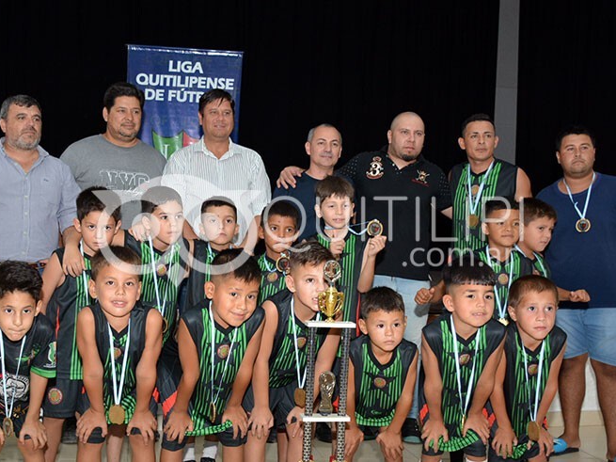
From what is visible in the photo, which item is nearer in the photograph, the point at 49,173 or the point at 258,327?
the point at 258,327

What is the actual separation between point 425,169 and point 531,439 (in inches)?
65.9

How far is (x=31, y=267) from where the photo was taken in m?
3.30

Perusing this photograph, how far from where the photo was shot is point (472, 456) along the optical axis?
3420 millimetres

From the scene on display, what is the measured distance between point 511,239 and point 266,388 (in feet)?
4.98

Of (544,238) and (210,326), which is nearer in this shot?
(210,326)

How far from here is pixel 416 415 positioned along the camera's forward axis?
14.8 ft

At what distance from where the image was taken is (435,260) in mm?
8128

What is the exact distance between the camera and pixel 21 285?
3.17 meters

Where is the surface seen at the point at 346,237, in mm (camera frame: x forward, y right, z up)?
(3867, 199, -34)

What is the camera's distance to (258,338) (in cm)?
335

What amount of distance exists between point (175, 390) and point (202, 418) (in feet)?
0.65

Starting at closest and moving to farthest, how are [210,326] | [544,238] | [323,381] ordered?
1. [323,381]
2. [210,326]
3. [544,238]

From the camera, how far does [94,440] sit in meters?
3.28

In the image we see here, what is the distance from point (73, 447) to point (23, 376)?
1194 millimetres

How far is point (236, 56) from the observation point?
7.12 m

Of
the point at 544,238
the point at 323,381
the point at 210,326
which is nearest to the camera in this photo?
the point at 323,381

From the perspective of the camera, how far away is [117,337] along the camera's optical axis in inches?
129

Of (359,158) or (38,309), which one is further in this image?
(359,158)

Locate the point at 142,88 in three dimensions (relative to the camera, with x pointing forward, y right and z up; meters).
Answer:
(7.00, -1.55, 1.33)

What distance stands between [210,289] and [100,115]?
19.3 feet

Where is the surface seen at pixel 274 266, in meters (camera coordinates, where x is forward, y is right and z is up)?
(3.82, -0.17, -0.18)

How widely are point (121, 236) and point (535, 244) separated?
2.17 m
